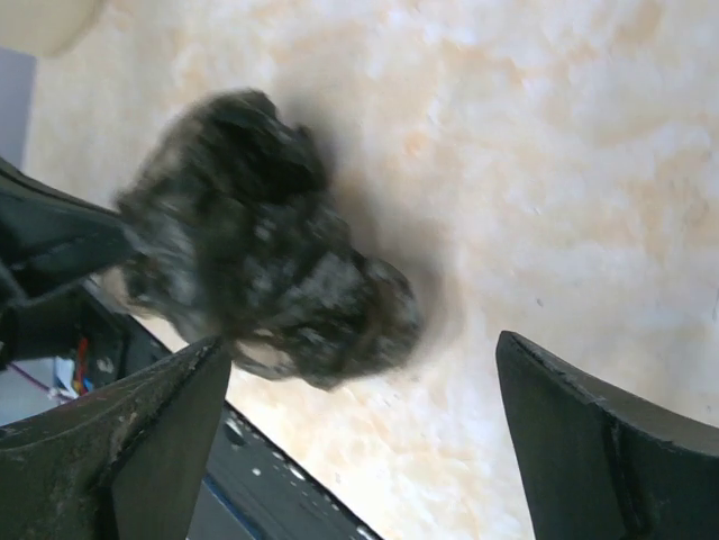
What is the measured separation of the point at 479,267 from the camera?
0.768ft

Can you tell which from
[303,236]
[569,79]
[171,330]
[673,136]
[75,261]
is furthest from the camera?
[171,330]

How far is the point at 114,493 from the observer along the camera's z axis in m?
0.08

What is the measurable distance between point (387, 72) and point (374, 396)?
18.1 cm

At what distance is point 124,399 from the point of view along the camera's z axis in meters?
0.09

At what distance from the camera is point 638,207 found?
0.19 meters

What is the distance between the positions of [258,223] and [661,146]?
0.18 meters

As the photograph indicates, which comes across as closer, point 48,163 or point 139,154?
point 139,154

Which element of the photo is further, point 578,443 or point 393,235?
point 393,235

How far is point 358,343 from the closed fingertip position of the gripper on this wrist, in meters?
0.10

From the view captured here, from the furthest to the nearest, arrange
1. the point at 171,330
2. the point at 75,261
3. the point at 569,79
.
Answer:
the point at 171,330 > the point at 75,261 > the point at 569,79

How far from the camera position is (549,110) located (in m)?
0.21

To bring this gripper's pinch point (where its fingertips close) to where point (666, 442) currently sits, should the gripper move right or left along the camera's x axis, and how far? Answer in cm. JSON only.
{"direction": "right", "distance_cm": 4.2}

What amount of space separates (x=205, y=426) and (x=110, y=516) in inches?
1.77

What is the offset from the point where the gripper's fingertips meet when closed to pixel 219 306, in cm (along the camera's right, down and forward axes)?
(-6.7, -0.4, 8.1)

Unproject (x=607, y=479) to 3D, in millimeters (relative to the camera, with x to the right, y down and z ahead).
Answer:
(41, 35, 78)

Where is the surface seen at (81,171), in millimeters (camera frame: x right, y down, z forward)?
(-295, -105, 523)

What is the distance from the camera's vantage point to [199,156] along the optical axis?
0.24 meters

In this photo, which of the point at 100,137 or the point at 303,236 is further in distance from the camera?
the point at 100,137

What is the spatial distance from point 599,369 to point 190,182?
7.92 inches

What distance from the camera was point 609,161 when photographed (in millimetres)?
197

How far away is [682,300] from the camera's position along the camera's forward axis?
0.18 m

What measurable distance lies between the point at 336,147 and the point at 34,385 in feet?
1.71

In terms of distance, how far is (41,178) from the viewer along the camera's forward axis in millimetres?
595

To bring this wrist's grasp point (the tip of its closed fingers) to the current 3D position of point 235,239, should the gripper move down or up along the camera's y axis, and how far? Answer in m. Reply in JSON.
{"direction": "up", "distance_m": 0.036}

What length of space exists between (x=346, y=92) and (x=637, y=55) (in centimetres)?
15.5

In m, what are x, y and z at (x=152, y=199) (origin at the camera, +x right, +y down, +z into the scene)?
(-0.099, -0.034, 0.236)
